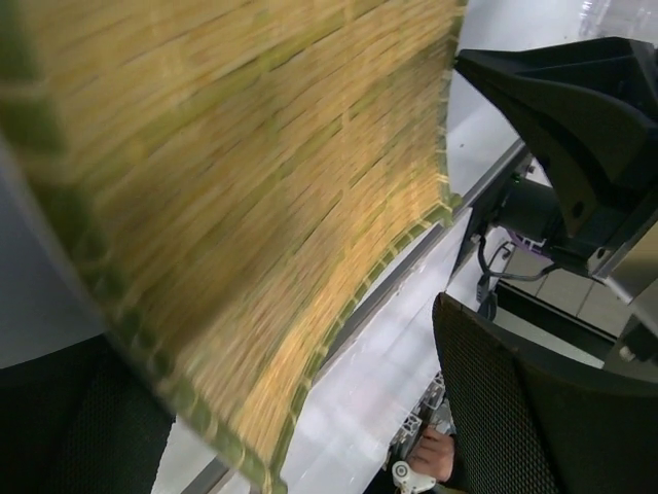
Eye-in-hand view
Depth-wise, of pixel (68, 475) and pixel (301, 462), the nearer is pixel (68, 475).
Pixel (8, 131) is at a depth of 80 mm.
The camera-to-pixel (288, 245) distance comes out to 165 mm.
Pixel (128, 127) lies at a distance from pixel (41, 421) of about 66 mm.
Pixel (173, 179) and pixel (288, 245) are 61 mm apart.
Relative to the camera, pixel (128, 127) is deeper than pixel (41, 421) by 30 mm.
